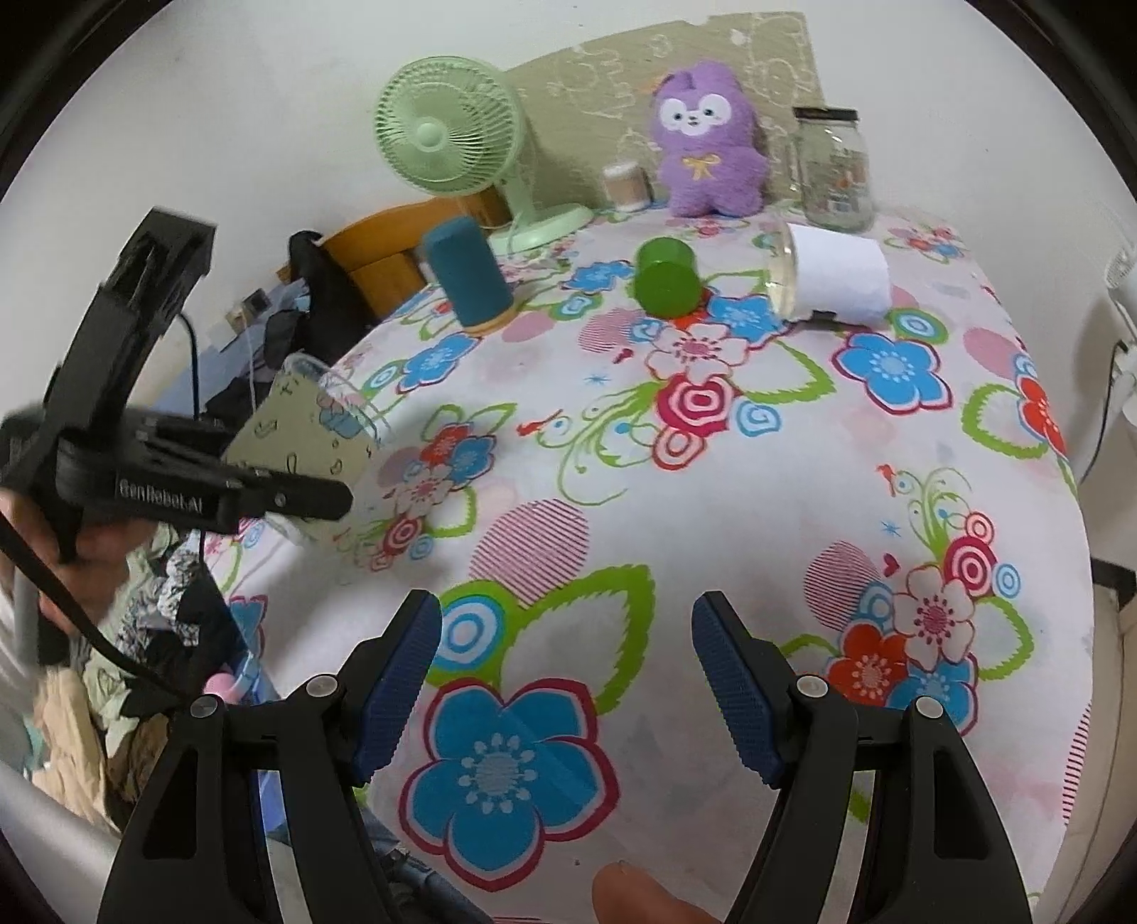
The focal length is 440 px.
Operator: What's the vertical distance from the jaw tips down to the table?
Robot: 43mm
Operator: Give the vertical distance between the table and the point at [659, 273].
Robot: 37mm
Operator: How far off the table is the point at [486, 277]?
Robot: 50mm
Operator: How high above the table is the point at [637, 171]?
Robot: 60mm
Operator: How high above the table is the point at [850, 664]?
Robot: 0mm
